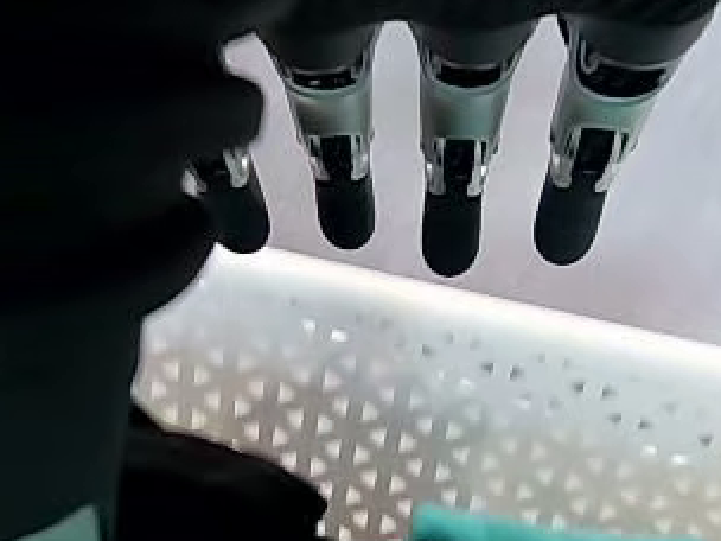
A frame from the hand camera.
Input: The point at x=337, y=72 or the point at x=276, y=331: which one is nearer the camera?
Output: point at x=337, y=72
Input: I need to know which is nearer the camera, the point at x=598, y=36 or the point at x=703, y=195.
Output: point at x=598, y=36
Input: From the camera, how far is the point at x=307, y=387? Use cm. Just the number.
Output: 25.0
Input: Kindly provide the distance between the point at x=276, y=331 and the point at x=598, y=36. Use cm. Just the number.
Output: 16.1
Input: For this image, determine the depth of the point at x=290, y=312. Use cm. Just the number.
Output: 25.0
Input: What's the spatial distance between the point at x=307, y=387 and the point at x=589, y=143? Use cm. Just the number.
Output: 13.2
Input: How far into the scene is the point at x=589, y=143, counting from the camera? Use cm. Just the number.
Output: 15.2
